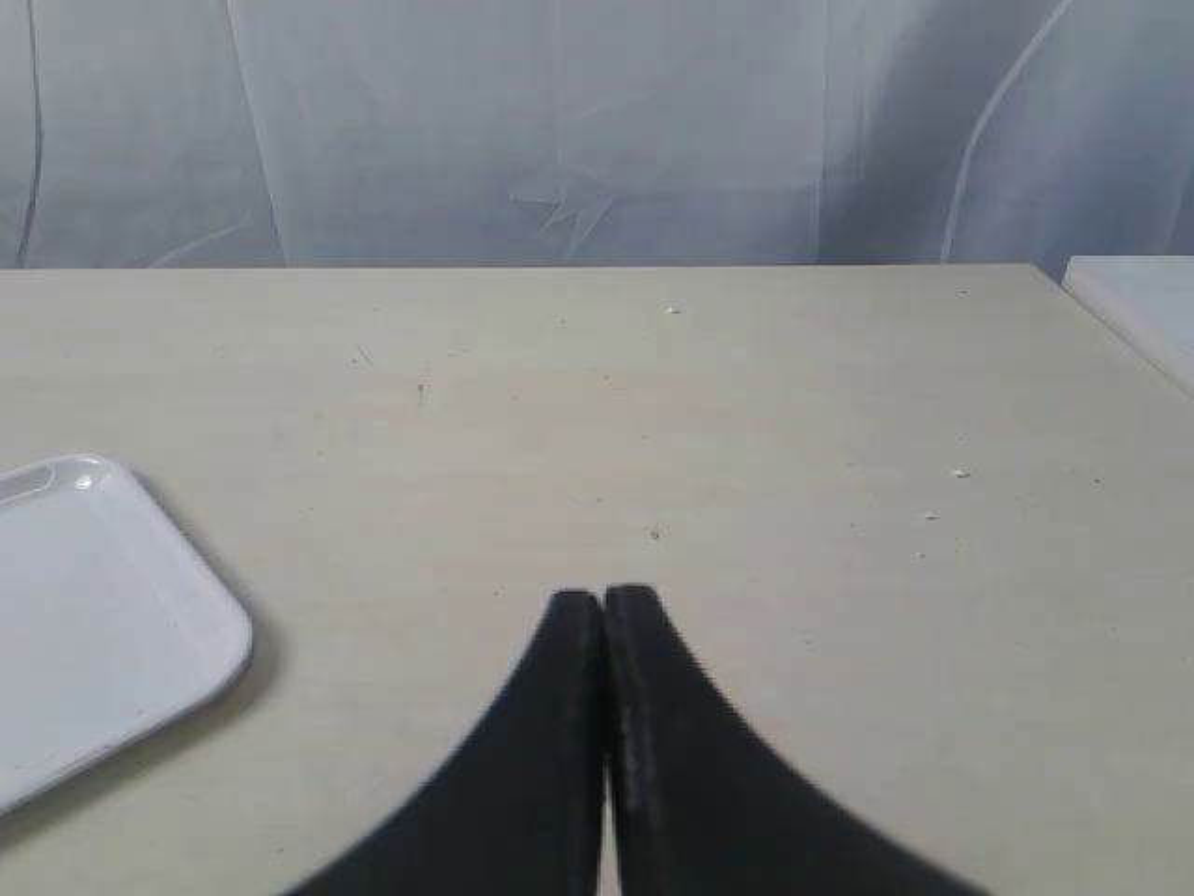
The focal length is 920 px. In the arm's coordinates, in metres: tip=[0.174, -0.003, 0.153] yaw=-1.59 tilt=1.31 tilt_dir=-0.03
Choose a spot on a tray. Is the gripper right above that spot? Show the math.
Tray: pixel (94, 618)
Going straight down, the gripper lands: below the image
Error right in the image ≈ -0.190 m
Error up in the image ≈ 0.177 m
Image right, in the arm's axes = (cos(yaw), sin(yaw)) = (cos(-1.59), sin(-1.59)) = (-0.019, -1.000)
Image up, in the arm's axes = (-sin(yaw), cos(yaw)) = (1.000, -0.019)
Move = error right × image right + error up × image up = -0.190 × (-0.019, -1.000) + 0.177 × (1.000, -0.019) = (0.181, 0.187) m
Target = tip + move = (0.174, -0.003) + (0.181, 0.187) = (0.355, 0.184) m
Length of the move = √(0.181² + 0.187²) = 0.260 m
Lined up (within 0.02 m)? 0.260 ≥ 0.02, so no
